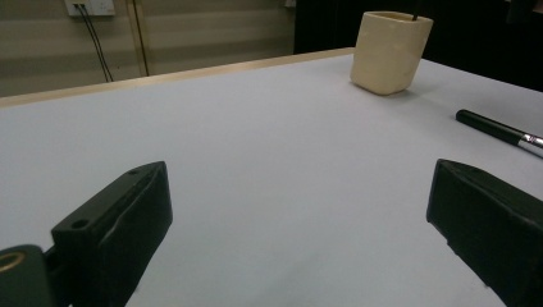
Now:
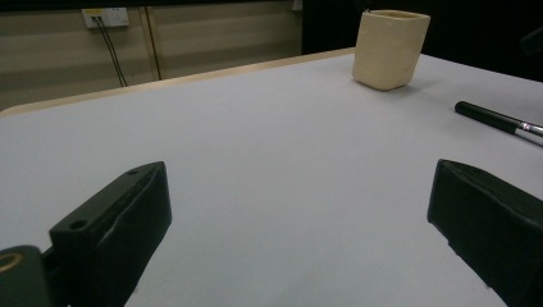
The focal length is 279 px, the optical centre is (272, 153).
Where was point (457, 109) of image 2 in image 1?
[458, 117]
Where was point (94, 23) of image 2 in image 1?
[76, 11]
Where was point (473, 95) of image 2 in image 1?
[474, 103]
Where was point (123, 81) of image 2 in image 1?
[108, 73]
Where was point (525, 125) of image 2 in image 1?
[529, 137]
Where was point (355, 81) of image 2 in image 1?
[353, 84]
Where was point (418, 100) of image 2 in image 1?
[417, 106]
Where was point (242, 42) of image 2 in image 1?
[233, 38]
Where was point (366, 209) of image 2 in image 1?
[372, 227]
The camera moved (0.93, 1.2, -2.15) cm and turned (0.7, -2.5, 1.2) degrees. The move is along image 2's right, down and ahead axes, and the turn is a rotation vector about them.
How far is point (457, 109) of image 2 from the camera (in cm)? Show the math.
In image 1: (458, 117)
Lens distortion: small
Without the rotation = (458, 117) rotated by (-0.7, 2.5, -1.2) degrees = (475, 115)
Disparity in x = 475 - 457 = 18 px
Pixels from centre = 475 - 272 = 203 px
Depth = (focal length * move right - pixels from centre * move ahead) / disparity = (279 * 0.93 - 203 * (-2.15)) / 18 = (259.47 - (-436.45)) / 18 = 695.92 / 18 = 38.7 cm
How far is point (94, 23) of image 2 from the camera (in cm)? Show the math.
In image 1: (76, 11)
Lens distortion: small
Without the rotation = (76, 11) rotated by (-0.7, 2.5, -1.2) degrees = (92, 23)
Disparity in x = 92 - 94 = -2 px, too small to triangulate
Estimated depth ~ 118.9 cm
